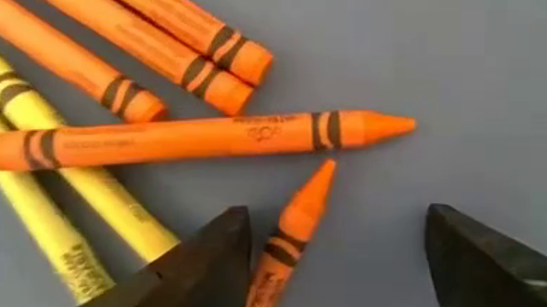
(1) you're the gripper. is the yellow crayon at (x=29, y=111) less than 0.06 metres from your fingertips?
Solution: nope
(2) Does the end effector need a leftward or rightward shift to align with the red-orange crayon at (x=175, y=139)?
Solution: Should be left.
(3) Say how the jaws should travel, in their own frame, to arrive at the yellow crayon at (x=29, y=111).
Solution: Go 0.074 metres to the left, 0.027 metres up and 0.007 metres forward.
